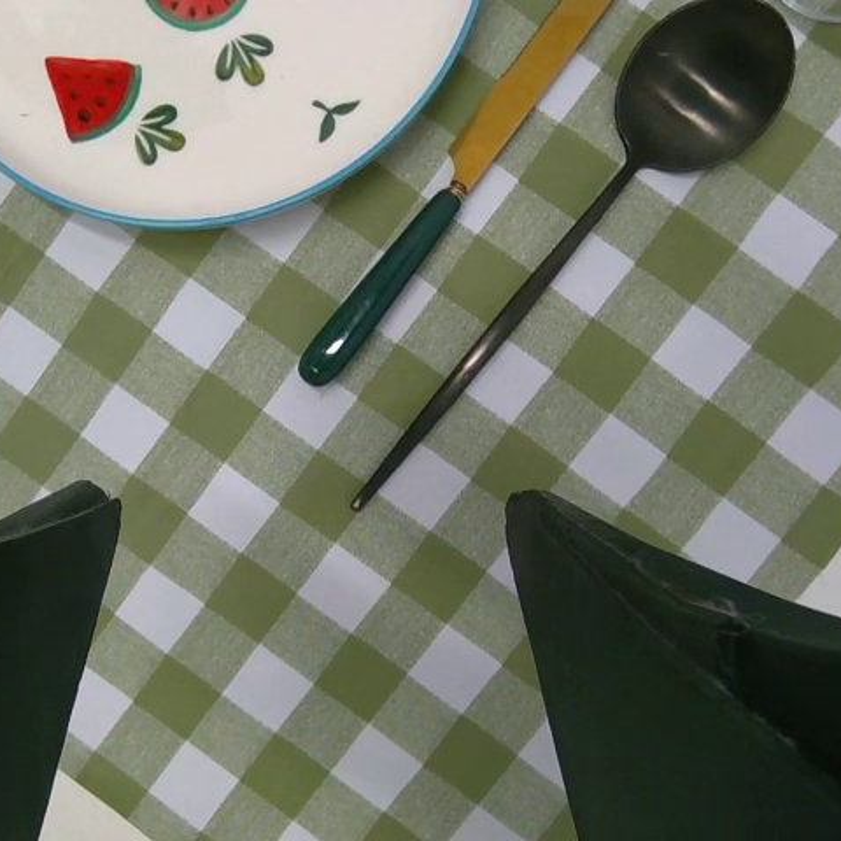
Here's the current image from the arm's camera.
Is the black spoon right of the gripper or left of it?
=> I'm going with right.
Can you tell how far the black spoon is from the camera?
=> It's roughly 0.214 metres from the lens.
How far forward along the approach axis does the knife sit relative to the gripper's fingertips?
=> 0.090 metres more.
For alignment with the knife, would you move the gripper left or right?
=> Right, as far as I can tell.
